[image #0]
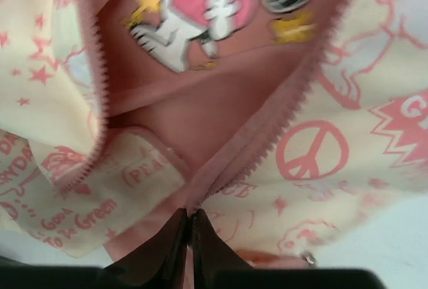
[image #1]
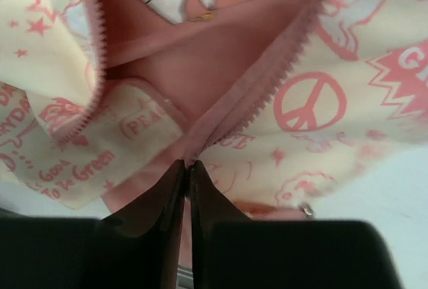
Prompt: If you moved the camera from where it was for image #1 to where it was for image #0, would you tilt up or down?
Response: Up

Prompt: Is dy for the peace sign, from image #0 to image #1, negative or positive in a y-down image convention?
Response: Negative

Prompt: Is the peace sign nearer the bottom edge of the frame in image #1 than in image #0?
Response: No

